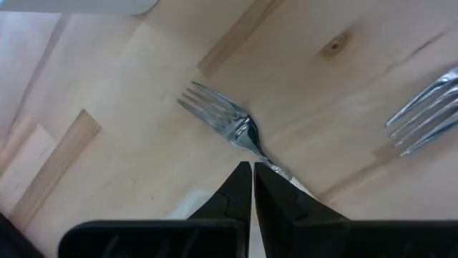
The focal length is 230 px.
### Looking at the image, is the fork at (444, 84) situated on the gripper's left or right?
Right

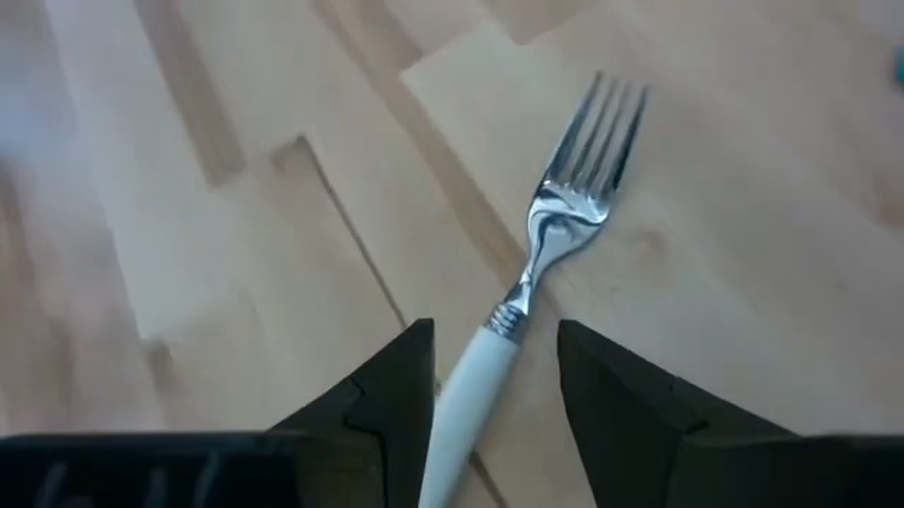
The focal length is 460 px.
### Looking at the image, is the metal-headed fork at (569, 209) situated on the gripper's left or right?
Right

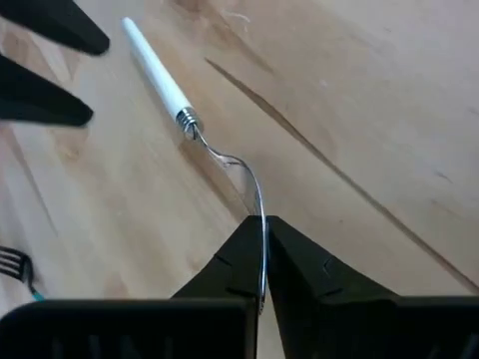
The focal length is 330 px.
### Looking at the image, is the teal-handled fork situated on the gripper's left or right?
Left

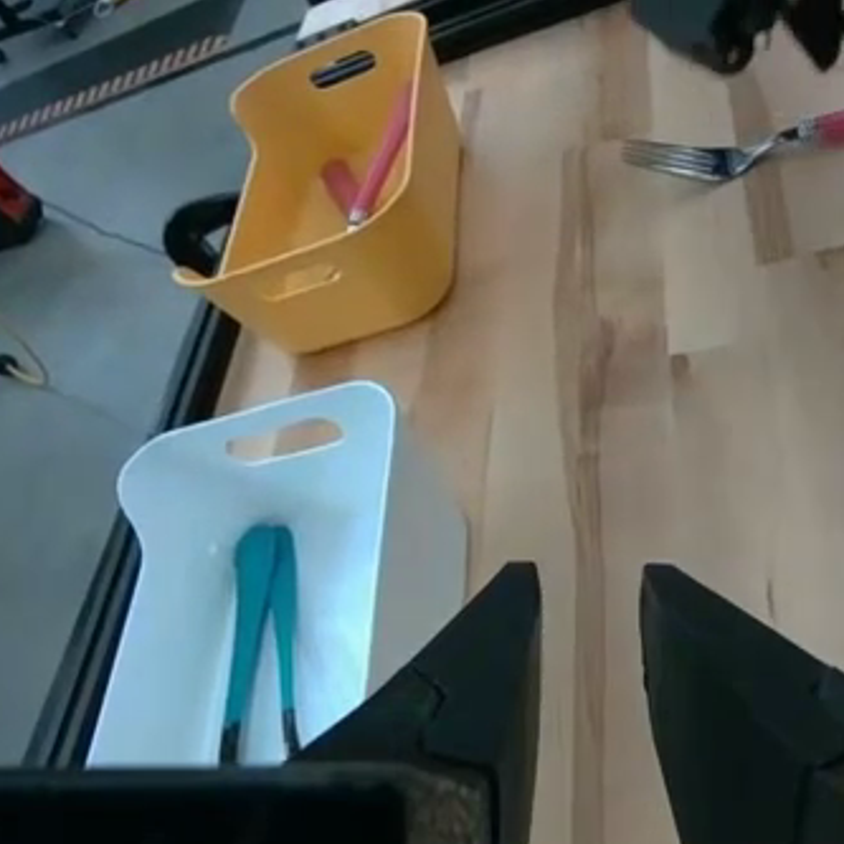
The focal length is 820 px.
### Looking at the image, is the white bin at (353, 492) situated on the gripper's left or right?
Left

